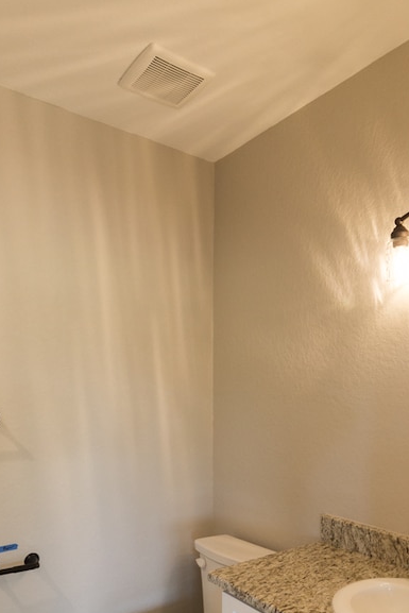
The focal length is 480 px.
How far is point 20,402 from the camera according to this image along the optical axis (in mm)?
1924

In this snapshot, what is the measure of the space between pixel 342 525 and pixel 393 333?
718mm

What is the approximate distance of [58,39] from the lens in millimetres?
1800

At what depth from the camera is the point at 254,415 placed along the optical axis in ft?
6.98

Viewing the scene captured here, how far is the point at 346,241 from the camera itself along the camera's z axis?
1785 mm

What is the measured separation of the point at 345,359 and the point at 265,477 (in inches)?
27.1

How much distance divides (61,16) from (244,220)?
1.03 metres

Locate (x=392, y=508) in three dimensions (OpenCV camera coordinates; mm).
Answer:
(628, 673, 1463)

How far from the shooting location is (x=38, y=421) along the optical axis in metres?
1.95

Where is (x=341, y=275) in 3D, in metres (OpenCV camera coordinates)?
(0.52, -0.11, 1.79)

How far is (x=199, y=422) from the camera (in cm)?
236

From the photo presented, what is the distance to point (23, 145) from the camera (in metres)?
2.09

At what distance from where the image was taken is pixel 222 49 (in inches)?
70.3

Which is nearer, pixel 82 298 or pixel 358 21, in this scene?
pixel 358 21

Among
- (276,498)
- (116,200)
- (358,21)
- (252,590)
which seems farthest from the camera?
(116,200)

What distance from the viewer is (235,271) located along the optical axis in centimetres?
237

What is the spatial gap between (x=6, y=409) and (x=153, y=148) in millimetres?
1360

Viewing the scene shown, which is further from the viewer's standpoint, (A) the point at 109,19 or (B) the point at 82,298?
(B) the point at 82,298

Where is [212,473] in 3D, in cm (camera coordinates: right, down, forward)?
(4, 86, 236)

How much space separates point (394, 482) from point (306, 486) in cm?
42

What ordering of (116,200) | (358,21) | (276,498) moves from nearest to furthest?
1. (358,21)
2. (276,498)
3. (116,200)

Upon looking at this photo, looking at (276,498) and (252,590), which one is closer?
(252,590)

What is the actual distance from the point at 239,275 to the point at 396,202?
886 mm
